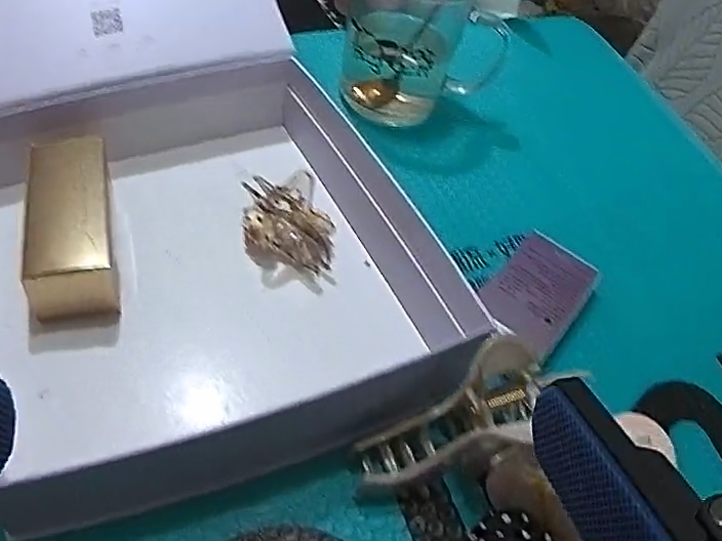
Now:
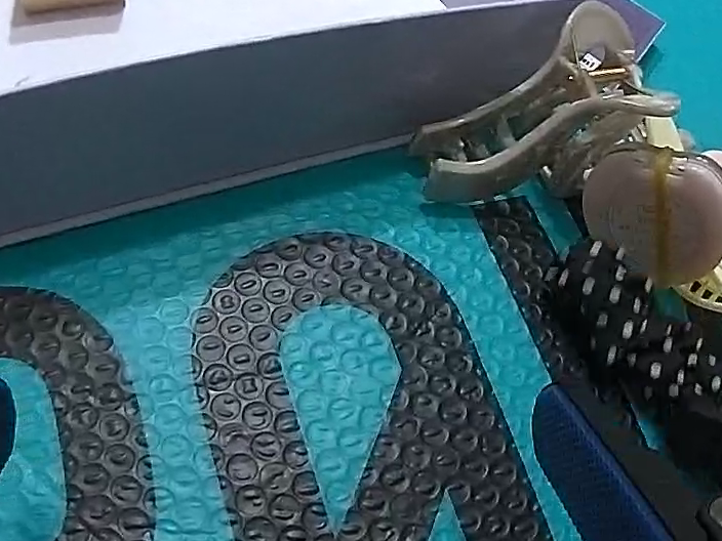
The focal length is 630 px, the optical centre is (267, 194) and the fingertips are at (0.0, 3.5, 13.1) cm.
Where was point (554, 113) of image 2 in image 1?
[457, 439]
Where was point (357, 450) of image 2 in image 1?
out of view
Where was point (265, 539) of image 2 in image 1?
out of view
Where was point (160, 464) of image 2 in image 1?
out of view
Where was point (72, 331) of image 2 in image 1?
out of view
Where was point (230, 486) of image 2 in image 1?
out of view
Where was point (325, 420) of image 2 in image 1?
out of view
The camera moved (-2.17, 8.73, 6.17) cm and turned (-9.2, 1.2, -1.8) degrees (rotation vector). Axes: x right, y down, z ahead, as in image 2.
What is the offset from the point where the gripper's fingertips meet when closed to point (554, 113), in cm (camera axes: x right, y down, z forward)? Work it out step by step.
Same point in image 1: (457, 439)
Lens distortion: too large to triangulate
Estimated depth: about 18.9 cm
Right of the camera: about 9.4 cm
Down from the camera: about -2.7 cm
From the fingertips = (right, down, depth) - fingertips = (9.4, -2.7, 18.9) - (0.0, 3.5, 13.1) = (9.4, -6.2, 5.8) cm
Would the fingertips close on that exact spot? no
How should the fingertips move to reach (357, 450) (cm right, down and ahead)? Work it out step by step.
Same point in image 1: out of view, so can't triangulate
Estimated depth: about 15.6 cm
Right of the camera: about 2.4 cm
Down from the camera: about 6.8 cm
From the fingertips = (right, down, depth) - fingertips = (2.4, 6.8, 15.6) - (0.0, 3.5, 13.1) = (2.4, 3.3, 2.5) cm
Would the fingertips close on that exact spot? no
